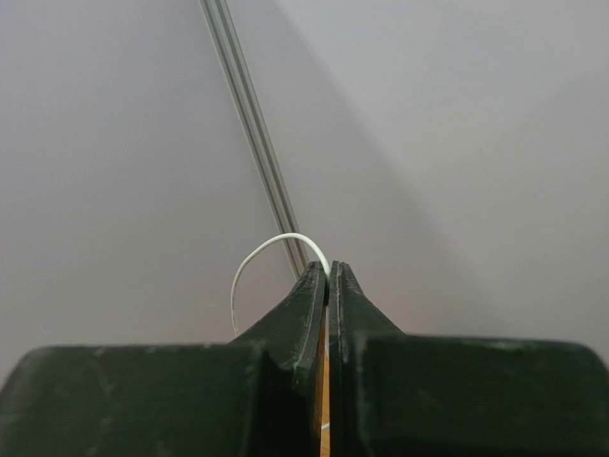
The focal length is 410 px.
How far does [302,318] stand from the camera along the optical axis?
3.68 inches

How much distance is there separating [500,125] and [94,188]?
0.58m

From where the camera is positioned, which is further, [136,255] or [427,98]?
[136,255]

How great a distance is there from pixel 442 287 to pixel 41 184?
62.9 cm

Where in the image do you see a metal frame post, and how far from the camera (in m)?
[254, 124], 0.787 m

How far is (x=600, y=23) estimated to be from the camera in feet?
1.15

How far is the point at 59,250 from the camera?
630mm

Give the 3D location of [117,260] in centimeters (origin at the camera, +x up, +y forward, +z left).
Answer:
(-5.2, 68.4, 30.6)

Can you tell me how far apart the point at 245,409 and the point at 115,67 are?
71.7cm

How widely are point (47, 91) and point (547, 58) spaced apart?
637mm

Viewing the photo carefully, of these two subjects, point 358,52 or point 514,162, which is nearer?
point 514,162

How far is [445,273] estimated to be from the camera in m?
0.64

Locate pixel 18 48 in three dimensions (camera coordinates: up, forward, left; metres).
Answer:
(0.242, 0.564, 0.384)

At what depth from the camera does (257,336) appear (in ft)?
0.27

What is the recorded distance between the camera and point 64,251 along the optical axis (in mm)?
634

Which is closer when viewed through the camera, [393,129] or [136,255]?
[393,129]

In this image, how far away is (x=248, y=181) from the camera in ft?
2.70

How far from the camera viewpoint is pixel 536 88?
0.41m
